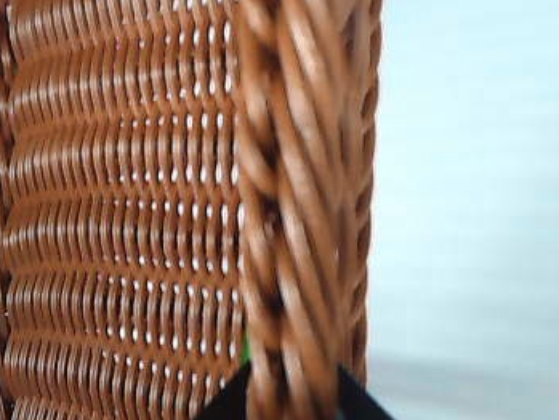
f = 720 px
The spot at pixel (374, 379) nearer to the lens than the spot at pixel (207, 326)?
No
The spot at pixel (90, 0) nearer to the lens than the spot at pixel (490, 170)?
Yes
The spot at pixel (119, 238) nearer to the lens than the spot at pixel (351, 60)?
No
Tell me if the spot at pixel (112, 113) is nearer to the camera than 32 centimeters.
Yes
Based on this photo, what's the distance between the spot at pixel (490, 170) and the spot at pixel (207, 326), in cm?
16.2 centimeters
